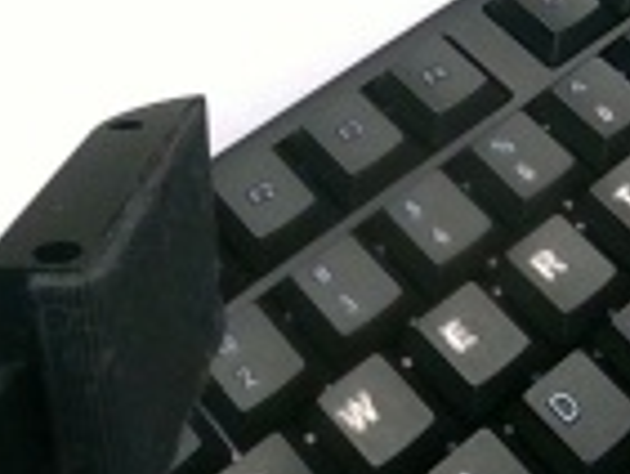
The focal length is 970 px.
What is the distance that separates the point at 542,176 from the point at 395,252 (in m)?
0.03

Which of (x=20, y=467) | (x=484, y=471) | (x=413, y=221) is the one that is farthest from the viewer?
(x=413, y=221)

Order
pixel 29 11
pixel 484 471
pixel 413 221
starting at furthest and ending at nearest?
pixel 29 11
pixel 413 221
pixel 484 471

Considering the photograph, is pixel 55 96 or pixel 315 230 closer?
pixel 315 230

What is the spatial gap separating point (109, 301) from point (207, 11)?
14.2 centimetres

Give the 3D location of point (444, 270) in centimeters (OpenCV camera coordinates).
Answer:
(2.1, 0.5, 15.2)

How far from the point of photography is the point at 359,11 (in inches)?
8.18

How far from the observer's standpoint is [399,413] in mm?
140

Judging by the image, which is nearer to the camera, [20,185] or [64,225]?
[64,225]

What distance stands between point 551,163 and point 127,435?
0.324 ft

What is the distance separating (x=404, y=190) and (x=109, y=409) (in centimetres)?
9.0

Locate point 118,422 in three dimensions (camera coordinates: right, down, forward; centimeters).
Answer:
(-1.6, 1.5, 8.1)

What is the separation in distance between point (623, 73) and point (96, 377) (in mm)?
125

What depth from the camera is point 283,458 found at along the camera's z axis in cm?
13.9

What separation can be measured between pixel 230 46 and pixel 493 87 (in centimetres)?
6.1

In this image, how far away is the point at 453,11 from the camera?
0.18 meters

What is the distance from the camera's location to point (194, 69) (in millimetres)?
202

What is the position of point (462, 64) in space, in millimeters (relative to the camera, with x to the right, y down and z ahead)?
(26, -30, 171)

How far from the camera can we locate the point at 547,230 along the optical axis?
15.3 centimetres

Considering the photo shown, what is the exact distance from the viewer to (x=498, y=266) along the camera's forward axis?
153mm

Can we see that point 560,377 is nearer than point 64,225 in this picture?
No

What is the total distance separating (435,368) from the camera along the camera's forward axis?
0.14 m

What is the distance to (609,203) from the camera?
0.15 metres
